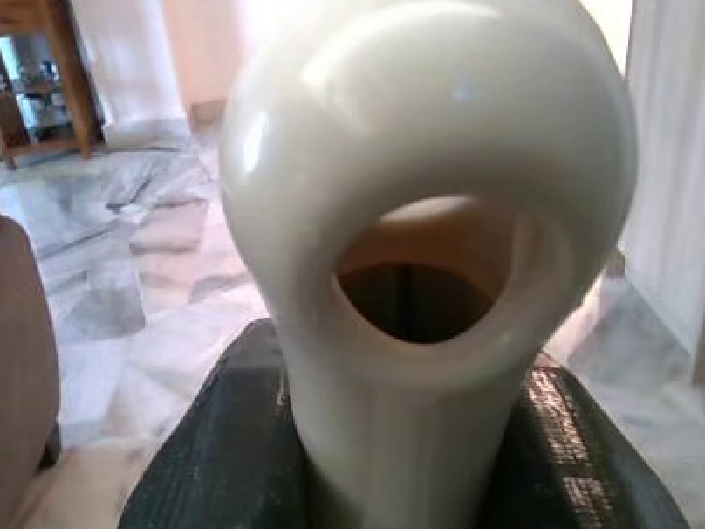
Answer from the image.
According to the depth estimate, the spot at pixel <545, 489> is 6.4cm from the camera.
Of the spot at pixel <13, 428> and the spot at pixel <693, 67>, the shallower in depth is the spot at pixel <13, 428>.
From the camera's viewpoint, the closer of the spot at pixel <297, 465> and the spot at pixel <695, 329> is the spot at pixel <297, 465>.
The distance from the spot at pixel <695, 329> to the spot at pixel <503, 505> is 123.5cm.
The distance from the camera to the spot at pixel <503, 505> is 7.0cm.
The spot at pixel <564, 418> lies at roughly 7.1cm from the camera.
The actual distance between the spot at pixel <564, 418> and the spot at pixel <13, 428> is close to 101.4cm.
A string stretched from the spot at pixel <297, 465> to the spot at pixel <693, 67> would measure 120.4cm.
